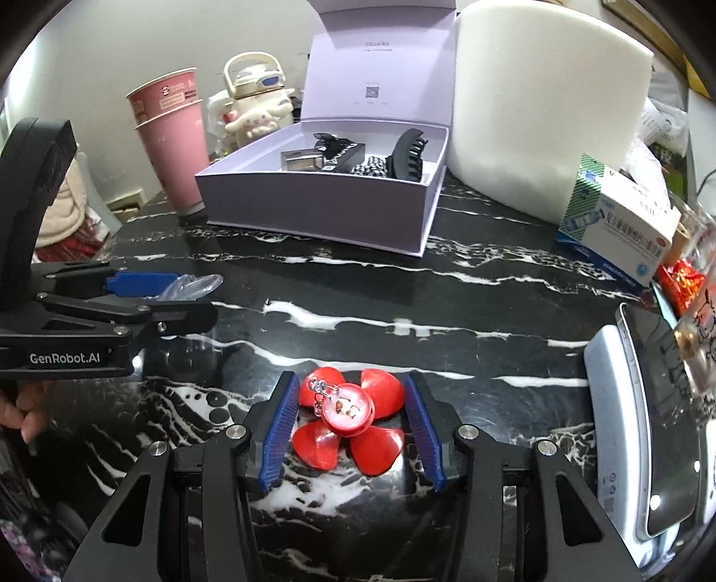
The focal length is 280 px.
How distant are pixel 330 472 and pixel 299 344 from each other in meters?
0.074

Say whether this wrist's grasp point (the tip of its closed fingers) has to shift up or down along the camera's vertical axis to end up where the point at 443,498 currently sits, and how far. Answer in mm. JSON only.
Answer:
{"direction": "down", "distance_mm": 48}

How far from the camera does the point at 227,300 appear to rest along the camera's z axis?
0.183 meters

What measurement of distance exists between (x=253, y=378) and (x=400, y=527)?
4.20 inches

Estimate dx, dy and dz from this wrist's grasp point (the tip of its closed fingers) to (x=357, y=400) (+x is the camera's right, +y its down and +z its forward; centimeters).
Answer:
(0.1, -0.2, -3.4)

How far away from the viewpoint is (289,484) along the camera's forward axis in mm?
103

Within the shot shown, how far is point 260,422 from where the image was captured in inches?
3.09

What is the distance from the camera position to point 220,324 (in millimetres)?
168

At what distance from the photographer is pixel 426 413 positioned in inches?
3.33

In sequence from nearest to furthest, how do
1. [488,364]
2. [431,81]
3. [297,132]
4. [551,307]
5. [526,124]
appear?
[488,364]
[551,307]
[526,124]
[431,81]
[297,132]

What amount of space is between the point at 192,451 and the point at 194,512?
0.066 m

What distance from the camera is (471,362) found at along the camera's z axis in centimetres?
14.1

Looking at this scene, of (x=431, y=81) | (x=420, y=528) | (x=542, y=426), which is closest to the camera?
(x=420, y=528)

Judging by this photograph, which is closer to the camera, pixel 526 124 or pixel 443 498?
pixel 443 498

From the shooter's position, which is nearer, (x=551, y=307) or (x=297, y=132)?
(x=551, y=307)

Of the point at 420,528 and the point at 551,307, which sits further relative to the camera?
the point at 551,307

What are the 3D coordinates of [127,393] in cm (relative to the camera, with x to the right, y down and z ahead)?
(-15.0, 5.8, 13.1)

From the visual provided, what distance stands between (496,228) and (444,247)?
71 millimetres

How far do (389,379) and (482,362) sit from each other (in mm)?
60

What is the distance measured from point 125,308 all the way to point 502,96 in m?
0.351

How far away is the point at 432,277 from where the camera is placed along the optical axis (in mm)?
187

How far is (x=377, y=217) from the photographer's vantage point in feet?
0.625

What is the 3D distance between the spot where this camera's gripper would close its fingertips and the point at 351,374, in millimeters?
12

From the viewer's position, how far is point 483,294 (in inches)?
6.85

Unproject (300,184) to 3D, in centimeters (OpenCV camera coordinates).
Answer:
(-3.9, -9.1, 19.0)

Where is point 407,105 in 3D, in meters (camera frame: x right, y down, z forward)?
(0.074, -0.269, 0.295)

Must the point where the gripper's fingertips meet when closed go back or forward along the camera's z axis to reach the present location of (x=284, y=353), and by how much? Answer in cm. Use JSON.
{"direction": "forward", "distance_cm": 2.2}
